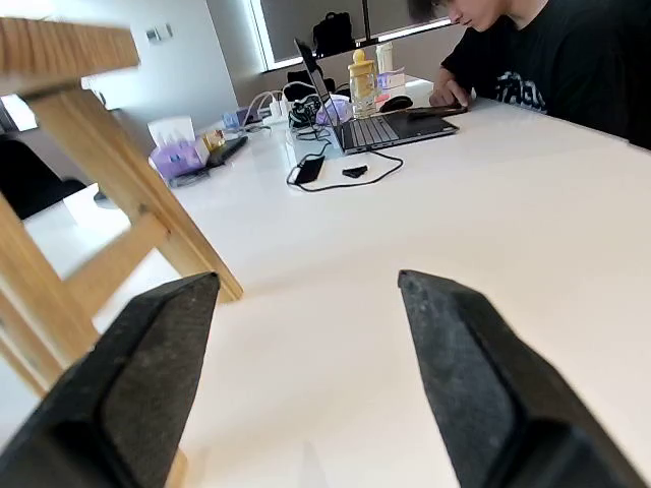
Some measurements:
Input: Okay, the laptop at (377, 127) versus the leg at (113, 183): which one's closer to the camera?
Output: The leg.
Input: What is the depth value of the surface at (385, 194), in inches? No need to be exact.
Output: 18in.
Input: I need the actual distance from the leg at (113, 183) to the laptop at (377, 127), not the on-screen one. Answer in inches. No need to be exact.
Output: 28in.
